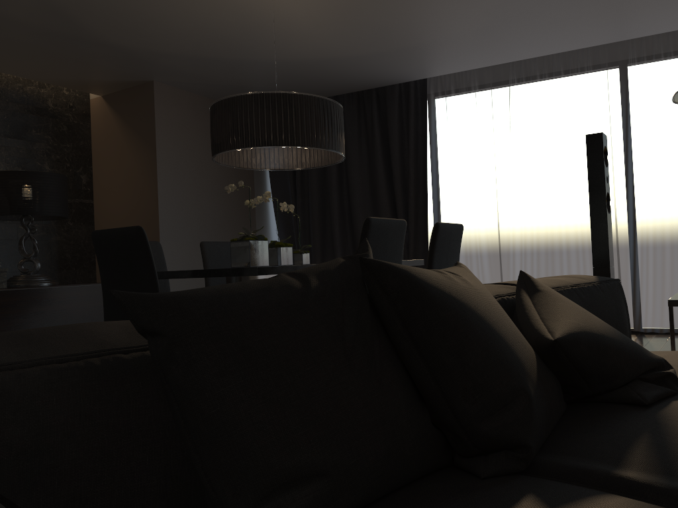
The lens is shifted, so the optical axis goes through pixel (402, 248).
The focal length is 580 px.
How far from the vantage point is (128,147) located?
18.0 feet

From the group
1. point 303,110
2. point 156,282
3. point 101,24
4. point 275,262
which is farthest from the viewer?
point 101,24

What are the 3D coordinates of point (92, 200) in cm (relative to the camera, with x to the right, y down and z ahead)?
(-306, -47, 574)

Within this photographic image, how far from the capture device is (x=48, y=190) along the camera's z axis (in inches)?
188

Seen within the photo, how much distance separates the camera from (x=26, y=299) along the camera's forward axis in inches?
177

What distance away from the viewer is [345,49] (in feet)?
15.6

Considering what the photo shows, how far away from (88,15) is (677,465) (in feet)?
14.4

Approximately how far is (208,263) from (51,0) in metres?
1.93

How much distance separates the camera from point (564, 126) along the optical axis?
548cm

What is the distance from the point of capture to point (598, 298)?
1.93 metres

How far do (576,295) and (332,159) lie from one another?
2.24 metres

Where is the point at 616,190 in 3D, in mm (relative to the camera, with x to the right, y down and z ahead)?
(1947, -529, 5305)

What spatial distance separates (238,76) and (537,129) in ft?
9.26

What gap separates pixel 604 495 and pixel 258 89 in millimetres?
5538

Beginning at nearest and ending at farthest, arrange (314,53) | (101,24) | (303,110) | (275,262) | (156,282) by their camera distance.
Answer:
(156,282), (303,110), (275,262), (101,24), (314,53)

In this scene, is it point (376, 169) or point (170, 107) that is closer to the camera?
point (170, 107)

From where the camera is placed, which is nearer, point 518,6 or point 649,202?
point 518,6

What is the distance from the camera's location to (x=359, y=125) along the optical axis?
20.4ft

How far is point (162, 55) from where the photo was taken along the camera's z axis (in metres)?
4.69

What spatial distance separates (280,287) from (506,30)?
4158 millimetres

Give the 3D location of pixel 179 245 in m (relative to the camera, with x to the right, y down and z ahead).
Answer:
(-2.09, -0.02, 5.46)

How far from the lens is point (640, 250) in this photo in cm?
525
